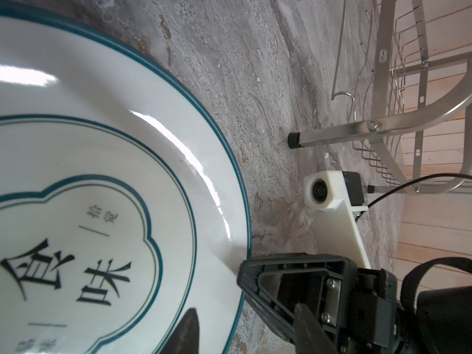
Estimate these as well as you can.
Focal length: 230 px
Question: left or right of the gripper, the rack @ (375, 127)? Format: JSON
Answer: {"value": "right"}

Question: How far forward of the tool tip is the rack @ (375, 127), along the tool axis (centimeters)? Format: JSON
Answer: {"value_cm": 12.3}

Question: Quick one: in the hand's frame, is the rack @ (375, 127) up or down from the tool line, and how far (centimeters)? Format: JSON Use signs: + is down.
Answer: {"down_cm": -4.1}

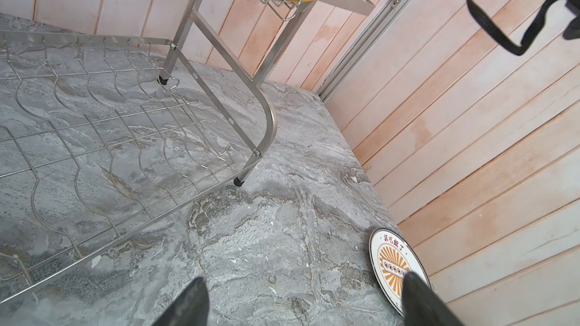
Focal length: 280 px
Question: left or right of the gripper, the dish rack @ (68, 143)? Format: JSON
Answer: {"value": "left"}

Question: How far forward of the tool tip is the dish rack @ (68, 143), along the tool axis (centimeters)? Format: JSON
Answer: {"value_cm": 23.5}

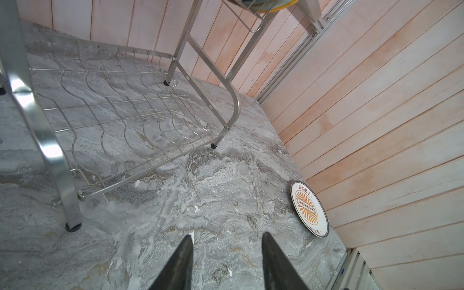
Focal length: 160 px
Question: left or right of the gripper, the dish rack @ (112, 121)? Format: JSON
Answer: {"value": "left"}

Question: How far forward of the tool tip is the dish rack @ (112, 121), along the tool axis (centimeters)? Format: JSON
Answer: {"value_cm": 24.1}

